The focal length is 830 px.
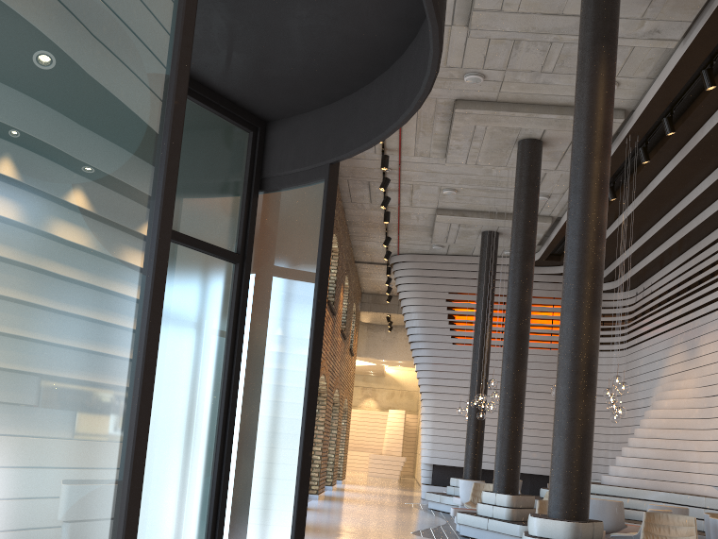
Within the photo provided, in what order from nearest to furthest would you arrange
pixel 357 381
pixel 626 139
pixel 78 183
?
pixel 78 183 < pixel 626 139 < pixel 357 381

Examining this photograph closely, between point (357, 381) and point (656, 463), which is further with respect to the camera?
point (357, 381)

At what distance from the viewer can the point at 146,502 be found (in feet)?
11.1

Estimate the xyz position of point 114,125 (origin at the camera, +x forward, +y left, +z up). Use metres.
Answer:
(1.41, 0.41, 0.24)

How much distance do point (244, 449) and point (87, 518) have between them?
2552 millimetres

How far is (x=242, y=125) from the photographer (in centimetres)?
399

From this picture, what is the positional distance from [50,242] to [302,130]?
2.72 m

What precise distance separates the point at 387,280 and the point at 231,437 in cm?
2007

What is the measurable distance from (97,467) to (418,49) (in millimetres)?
2196

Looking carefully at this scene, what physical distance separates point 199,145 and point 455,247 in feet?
55.3

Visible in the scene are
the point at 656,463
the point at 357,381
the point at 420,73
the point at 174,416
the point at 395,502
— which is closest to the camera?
the point at 420,73

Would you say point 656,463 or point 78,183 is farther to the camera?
point 656,463

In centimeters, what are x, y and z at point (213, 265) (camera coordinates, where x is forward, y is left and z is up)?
(380, 66, 2)

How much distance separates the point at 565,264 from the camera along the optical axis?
26.5 feet

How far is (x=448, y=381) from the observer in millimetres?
20751

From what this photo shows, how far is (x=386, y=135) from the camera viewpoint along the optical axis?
3393mm

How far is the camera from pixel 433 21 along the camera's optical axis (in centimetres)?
250

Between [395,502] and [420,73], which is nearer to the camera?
[420,73]

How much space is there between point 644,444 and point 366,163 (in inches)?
276

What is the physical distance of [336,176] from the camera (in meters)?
3.80

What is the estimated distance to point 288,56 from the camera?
3416mm

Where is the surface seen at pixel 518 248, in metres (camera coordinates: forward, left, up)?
(12.50, -2.36, 0.30)

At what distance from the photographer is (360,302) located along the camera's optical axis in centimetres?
2718
